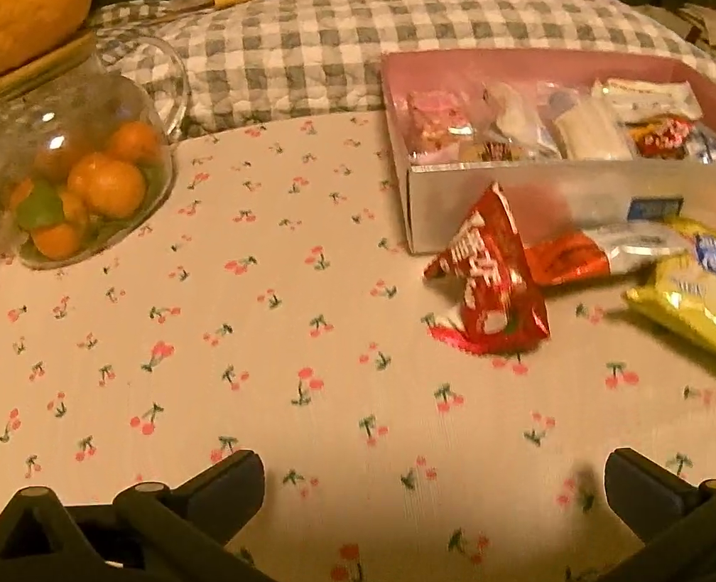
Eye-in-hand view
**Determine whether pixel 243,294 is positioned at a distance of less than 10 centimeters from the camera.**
no

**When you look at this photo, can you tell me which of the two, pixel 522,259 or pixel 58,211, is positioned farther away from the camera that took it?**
pixel 58,211

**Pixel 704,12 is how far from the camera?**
approximately 102 centimeters

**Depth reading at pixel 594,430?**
approximately 17 centimeters

